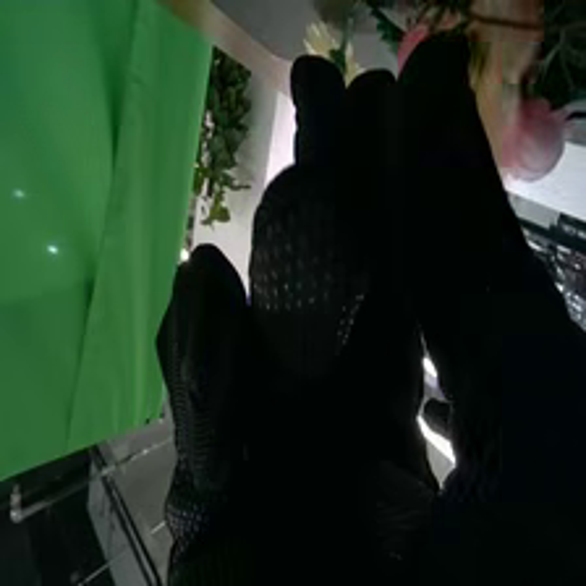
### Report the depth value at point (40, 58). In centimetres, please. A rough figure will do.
93 centimeters

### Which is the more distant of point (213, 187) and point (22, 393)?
point (213, 187)

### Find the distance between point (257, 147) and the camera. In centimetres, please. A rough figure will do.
259 centimeters

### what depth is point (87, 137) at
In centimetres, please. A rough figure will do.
107 centimeters

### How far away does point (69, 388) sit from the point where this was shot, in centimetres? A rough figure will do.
120 centimeters

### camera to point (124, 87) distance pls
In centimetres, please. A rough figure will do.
112 centimeters

